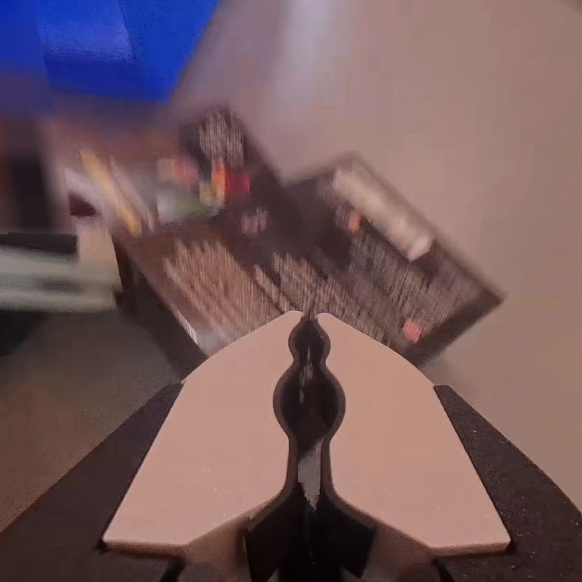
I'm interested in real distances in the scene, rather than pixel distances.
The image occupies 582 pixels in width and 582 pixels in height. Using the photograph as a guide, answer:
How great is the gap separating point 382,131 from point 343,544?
297mm

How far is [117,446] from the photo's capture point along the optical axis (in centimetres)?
7.9

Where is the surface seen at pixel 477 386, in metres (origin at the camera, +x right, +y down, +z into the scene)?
(0.104, 0.055, 0.226)

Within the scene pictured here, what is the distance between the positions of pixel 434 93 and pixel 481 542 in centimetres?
33.0

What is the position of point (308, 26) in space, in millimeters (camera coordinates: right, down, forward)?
(16, -208, 377)

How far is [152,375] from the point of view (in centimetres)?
25.9

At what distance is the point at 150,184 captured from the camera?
0.772 ft

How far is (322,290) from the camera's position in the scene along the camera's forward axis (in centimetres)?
16.5

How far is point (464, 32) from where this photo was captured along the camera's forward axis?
348 mm

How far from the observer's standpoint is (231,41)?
382mm

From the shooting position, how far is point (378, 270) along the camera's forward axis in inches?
6.91

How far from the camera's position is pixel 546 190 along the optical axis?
27.4 cm

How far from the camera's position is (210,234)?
175 millimetres

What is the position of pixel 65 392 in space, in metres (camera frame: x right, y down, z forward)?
(-0.136, 0.065, 0.263)
